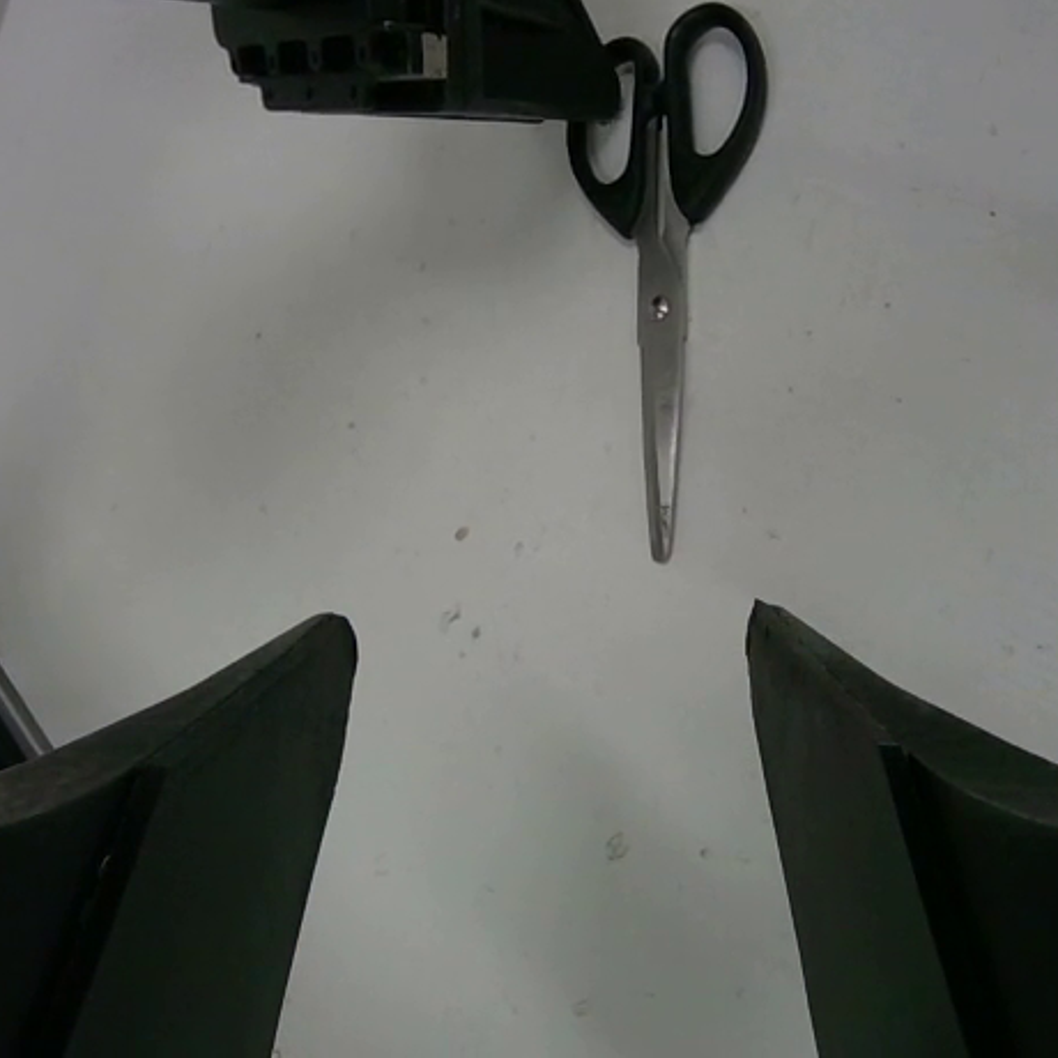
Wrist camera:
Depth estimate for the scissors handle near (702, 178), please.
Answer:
25.6 centimeters
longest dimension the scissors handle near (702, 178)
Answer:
6.0 centimeters
